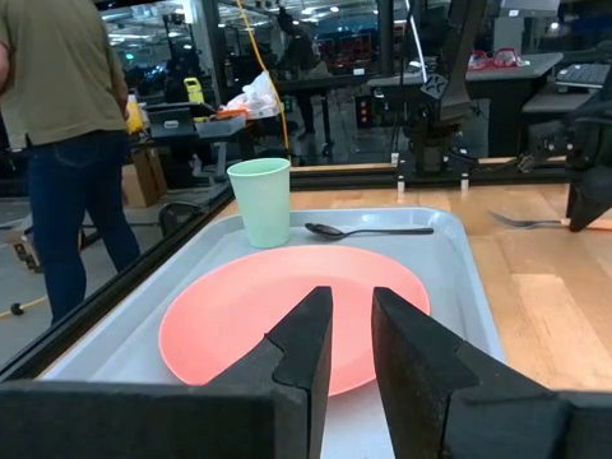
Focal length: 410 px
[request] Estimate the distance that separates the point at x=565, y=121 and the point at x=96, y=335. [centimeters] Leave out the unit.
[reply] 54.9
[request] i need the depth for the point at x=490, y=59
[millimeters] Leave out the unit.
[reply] 1268
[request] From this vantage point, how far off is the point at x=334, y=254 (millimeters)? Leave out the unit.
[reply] 490
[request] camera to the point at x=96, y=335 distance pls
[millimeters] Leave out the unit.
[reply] 372
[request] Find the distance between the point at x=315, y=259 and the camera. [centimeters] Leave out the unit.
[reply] 49.2
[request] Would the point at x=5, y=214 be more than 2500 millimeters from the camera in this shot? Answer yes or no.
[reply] yes
